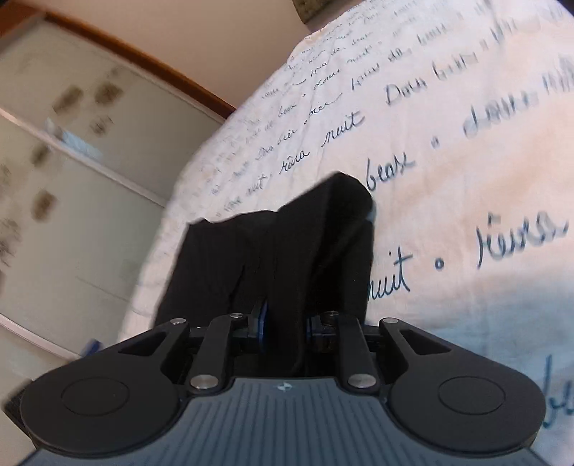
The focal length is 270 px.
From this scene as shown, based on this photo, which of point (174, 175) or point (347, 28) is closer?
point (347, 28)

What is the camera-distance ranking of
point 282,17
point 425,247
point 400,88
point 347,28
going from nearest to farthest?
point 425,247 → point 400,88 → point 347,28 → point 282,17

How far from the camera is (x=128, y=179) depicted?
1055 millimetres

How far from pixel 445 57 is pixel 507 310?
0.625ft

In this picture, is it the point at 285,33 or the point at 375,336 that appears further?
the point at 285,33

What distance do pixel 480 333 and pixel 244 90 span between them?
1.699m

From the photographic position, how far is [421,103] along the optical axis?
0.496 feet

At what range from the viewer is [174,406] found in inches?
1.78

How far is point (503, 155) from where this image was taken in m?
0.092

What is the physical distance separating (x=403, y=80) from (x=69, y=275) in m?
1.151

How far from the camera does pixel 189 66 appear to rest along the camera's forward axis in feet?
4.258

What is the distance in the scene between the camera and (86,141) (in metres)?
0.952

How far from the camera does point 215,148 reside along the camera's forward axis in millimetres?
694

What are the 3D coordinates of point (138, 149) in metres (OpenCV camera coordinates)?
(-0.733, -0.459, 1.129)

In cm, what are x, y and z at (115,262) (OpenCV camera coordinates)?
(-69.5, 8.6, 93.3)

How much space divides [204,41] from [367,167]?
1.536 metres

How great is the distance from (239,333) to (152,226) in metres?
1.146

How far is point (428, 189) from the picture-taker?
0.125 meters

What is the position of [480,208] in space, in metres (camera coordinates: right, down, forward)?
(0.088, -0.015, 0.097)

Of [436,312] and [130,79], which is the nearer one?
[436,312]

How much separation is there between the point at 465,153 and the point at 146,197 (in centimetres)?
122.5

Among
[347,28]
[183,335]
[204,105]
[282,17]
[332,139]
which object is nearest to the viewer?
[183,335]

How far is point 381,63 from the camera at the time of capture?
0.216 m
